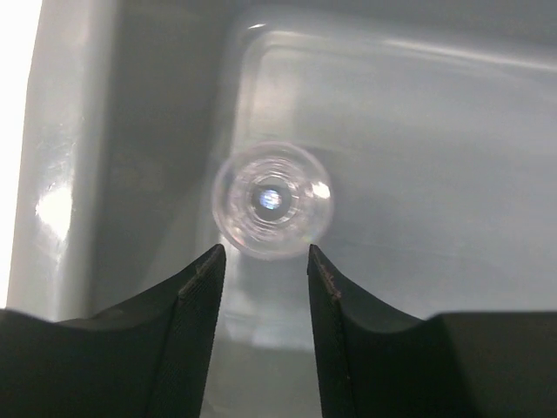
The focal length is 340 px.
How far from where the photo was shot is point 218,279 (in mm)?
132

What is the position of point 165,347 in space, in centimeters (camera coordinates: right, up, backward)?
(-2.4, -2.9, -7.2)

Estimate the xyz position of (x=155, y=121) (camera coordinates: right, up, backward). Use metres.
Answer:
(-0.059, 0.043, -0.162)

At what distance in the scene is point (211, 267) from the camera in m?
0.117

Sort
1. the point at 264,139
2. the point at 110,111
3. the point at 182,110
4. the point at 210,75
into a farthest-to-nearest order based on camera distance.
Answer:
the point at 264,139
the point at 210,75
the point at 182,110
the point at 110,111

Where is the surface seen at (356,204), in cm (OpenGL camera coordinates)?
(5.9, 0.6, -25.8)

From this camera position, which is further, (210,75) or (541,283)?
(541,283)

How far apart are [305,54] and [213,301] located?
0.659 feet

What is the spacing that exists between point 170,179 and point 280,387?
182 millimetres

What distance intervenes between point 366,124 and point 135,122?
17.0 cm

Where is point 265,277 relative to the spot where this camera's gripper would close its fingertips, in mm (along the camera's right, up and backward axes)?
(-4, -33, -110)

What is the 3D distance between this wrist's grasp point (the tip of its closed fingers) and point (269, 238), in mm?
108

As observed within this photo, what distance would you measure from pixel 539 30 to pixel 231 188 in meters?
0.231

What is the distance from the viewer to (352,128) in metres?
0.255

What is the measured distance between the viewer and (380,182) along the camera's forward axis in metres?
0.258

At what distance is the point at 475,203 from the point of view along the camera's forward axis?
0.260m

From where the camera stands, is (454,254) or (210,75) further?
(454,254)

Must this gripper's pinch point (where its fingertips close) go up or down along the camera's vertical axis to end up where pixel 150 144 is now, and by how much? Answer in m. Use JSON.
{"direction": "up", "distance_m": 0.048}

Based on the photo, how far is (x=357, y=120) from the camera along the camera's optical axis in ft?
0.835

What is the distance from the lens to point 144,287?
0.175 m

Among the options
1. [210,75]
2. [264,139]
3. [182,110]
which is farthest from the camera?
[264,139]

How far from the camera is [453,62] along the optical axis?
0.252 metres

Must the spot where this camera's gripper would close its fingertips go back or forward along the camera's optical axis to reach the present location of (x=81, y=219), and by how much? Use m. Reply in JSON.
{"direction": "back", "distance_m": 0.030}

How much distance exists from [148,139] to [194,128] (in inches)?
2.41

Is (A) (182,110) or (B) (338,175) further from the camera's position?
(B) (338,175)

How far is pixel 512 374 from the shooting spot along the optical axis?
3.0 centimetres

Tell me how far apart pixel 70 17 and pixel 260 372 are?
24.7 centimetres
